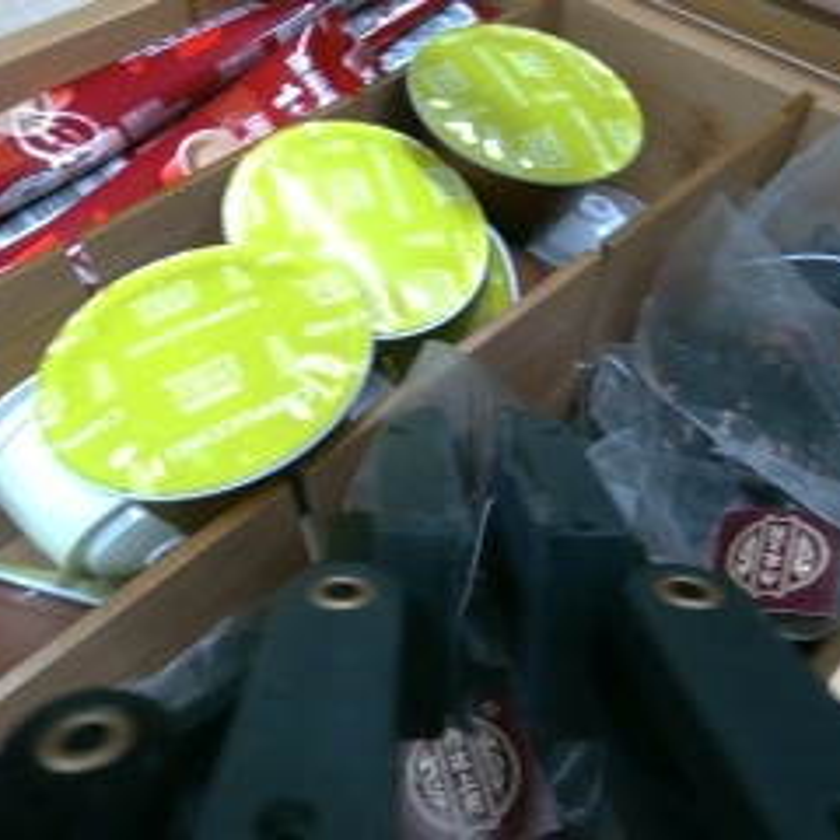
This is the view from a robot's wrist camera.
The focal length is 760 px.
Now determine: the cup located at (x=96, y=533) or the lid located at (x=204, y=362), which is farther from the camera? The cup is the more distant one.
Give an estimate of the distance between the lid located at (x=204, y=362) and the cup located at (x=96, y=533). 46 mm
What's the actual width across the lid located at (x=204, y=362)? Probably around 51 mm.
